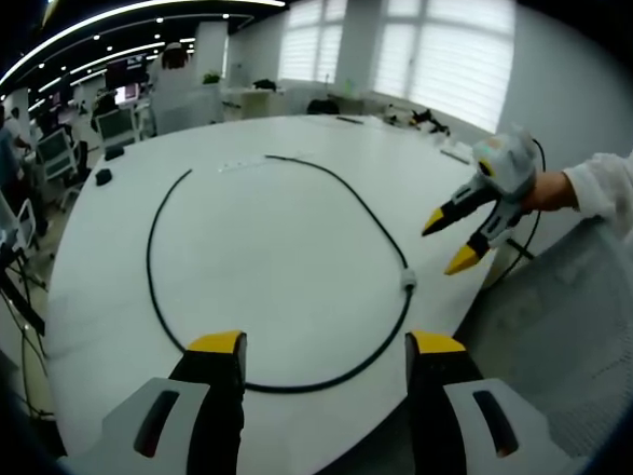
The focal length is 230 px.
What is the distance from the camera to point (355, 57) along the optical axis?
2296 millimetres

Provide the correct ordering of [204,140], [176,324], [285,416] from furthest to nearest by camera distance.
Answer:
[204,140], [176,324], [285,416]

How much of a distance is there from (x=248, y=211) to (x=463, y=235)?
0.445m

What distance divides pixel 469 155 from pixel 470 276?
120.9 centimetres

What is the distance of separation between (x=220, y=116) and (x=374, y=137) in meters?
0.934

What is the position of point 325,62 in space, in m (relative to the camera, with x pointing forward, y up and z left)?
(2.659, 2.602, -0.104)

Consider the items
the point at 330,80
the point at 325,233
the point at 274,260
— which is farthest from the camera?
the point at 330,80

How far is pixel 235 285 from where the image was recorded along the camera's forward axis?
27.5cm

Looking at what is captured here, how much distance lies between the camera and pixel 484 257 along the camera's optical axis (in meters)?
0.374

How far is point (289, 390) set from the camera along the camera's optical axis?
0.183 meters

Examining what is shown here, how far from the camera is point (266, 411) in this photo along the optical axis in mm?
163

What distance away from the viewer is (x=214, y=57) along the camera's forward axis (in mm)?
3539

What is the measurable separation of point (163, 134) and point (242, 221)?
1.078 meters

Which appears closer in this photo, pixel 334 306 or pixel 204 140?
pixel 334 306

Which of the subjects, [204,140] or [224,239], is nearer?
[224,239]

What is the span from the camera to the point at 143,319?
0.207 meters

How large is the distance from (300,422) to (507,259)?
2.376 m

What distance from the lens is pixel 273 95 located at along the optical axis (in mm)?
2801

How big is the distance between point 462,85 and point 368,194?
7.407 ft

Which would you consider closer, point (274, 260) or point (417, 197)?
point (274, 260)

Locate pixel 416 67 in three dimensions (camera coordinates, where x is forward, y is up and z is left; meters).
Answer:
(1.830, 1.888, -1.101)

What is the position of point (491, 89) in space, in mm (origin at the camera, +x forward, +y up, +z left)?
(1362, 1441, -1694)

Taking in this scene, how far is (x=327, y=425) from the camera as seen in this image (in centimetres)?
15.8
